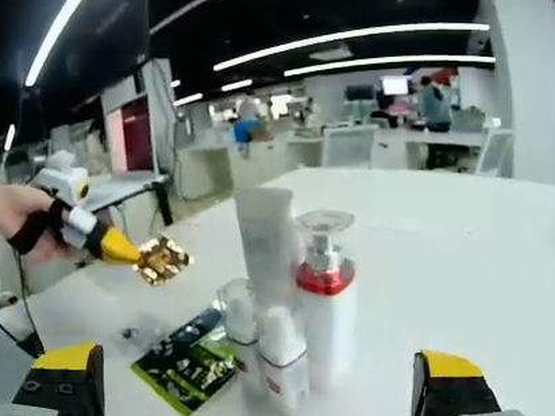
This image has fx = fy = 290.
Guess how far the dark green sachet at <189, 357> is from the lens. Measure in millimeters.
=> It's roughly 275 millimeters from the lens.
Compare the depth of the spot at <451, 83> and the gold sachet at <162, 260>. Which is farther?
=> It's the spot at <451, 83>.
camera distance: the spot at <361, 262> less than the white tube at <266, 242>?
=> no
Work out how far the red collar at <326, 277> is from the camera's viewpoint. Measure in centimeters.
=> Depth: 18.8 centimeters.
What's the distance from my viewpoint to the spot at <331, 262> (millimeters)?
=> Estimated at 188 millimeters.
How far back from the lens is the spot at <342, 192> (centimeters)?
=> Around 84.5 centimeters.
